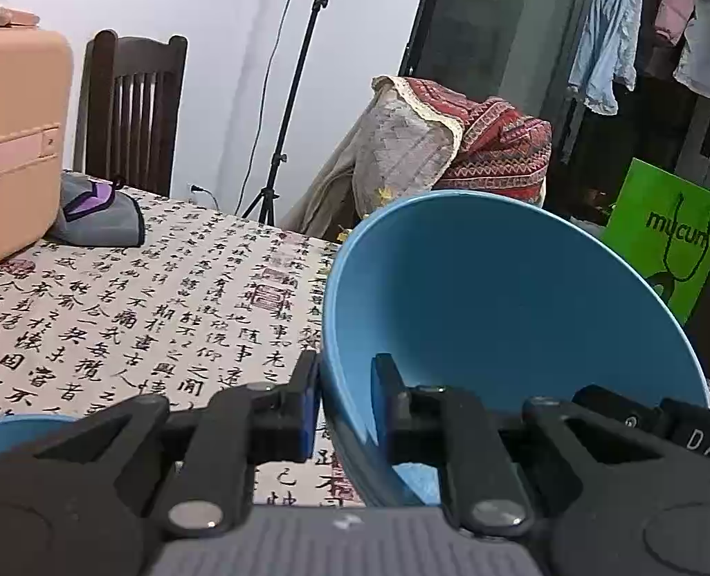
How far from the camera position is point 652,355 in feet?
0.599

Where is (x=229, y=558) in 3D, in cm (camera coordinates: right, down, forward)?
(-1.5, 3.3, 5.4)

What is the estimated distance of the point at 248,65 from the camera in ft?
5.819

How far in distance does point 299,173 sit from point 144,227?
1309 millimetres

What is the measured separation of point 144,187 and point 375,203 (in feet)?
1.775

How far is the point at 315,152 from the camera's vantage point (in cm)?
189.0

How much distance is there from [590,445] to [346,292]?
0.096 m

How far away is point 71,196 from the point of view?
56.5 centimetres

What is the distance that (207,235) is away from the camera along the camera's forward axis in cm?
68.6

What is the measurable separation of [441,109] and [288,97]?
0.778m

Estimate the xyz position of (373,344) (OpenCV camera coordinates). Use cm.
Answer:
(0.7, 2.1, 19.2)

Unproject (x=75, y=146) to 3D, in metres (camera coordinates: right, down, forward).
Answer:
(-0.513, -0.249, 0.821)

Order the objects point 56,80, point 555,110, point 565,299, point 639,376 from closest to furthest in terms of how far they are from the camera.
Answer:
point 639,376, point 565,299, point 56,80, point 555,110

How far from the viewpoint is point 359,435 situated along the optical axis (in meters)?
0.115

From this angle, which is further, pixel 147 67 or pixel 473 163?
pixel 473 163

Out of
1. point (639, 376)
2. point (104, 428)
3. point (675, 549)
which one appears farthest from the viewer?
point (639, 376)

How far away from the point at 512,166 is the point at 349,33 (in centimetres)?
93.8

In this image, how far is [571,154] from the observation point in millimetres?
2929

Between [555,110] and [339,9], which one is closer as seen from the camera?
[339,9]

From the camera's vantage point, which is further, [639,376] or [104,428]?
[639,376]

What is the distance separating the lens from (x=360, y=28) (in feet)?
5.736

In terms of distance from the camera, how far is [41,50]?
1.291 feet

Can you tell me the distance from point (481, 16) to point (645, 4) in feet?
4.135
